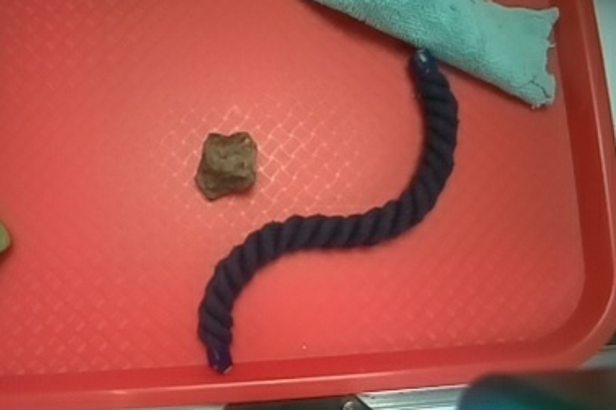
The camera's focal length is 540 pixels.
I need the width of the brown rock. I need it in mm. No need to be exact. A grasp on the brown rock requires a jaw opening of about 31 mm.
Please tell me the depth of the red tray as seen from the camera. I need it in mm. No need to be exact. Seen from the camera, the red tray lies at a depth of 288 mm.
